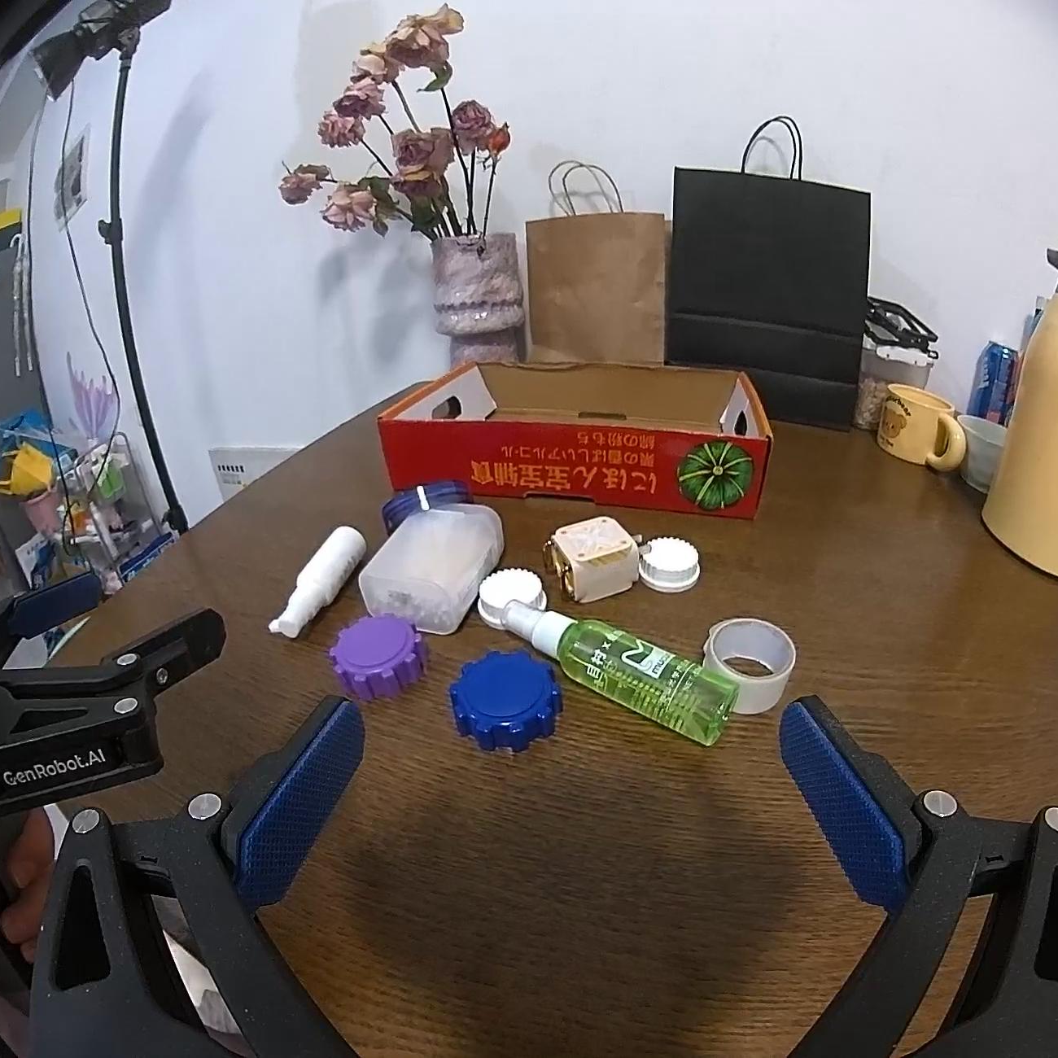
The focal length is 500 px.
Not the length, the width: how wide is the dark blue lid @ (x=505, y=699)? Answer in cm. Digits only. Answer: 5
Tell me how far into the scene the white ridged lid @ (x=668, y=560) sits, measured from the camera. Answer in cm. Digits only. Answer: 31
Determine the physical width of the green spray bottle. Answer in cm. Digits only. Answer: 3
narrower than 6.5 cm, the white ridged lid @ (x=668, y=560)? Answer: Yes
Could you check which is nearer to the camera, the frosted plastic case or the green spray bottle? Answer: green spray bottle
